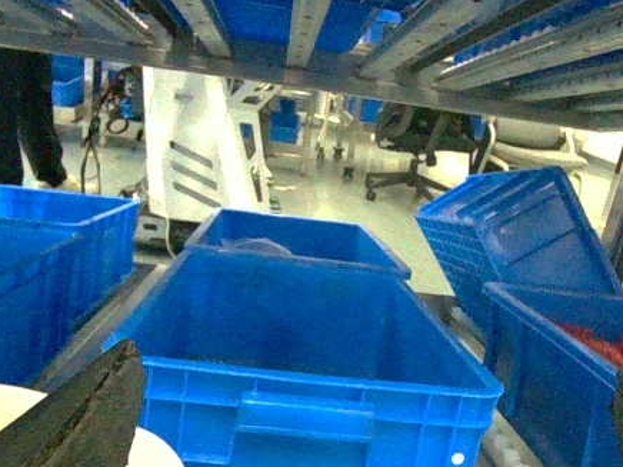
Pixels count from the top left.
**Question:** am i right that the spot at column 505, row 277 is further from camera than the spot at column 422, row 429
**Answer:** Yes

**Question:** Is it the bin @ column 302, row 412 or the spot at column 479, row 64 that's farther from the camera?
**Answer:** The spot at column 479, row 64

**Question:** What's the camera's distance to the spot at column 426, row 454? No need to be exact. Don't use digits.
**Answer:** Four hundred sixty millimetres

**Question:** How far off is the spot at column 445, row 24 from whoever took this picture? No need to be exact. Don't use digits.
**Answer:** Six hundred forty-five millimetres

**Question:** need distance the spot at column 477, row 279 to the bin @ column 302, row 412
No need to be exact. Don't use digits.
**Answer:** Seven hundred three millimetres

